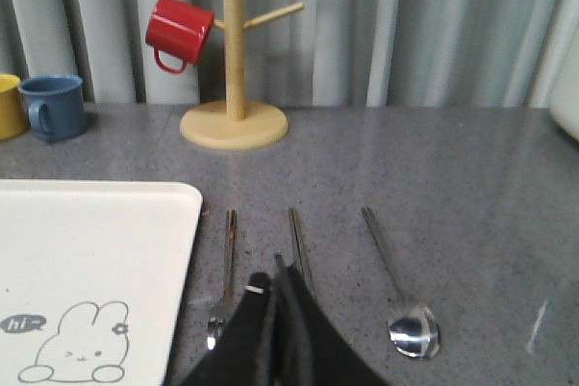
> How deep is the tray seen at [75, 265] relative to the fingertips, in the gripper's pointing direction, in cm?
approximately 25.1 cm
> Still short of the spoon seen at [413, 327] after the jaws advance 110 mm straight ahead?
yes
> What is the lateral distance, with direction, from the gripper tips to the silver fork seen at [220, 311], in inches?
left by 1.6 in
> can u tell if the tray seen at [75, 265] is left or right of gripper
left
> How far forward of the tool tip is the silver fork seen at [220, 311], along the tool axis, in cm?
approximately 20.0 cm
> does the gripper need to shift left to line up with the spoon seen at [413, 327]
no
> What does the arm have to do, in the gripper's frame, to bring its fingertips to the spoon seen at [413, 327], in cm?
right by 10.2 cm, down by 15.5 cm and forward by 19.2 cm
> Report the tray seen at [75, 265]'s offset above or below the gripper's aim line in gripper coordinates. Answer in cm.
down by 13.9 cm
